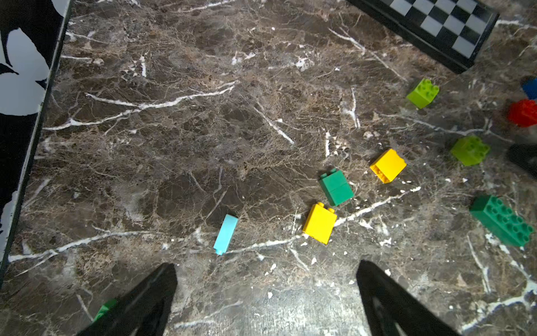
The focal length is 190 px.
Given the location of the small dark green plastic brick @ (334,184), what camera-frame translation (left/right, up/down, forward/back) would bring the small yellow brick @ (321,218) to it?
22 mm to the right, then 41 mm up, then 13 mm forward.

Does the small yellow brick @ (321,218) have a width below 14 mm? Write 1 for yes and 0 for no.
0

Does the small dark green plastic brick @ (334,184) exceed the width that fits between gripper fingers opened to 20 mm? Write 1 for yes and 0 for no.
1

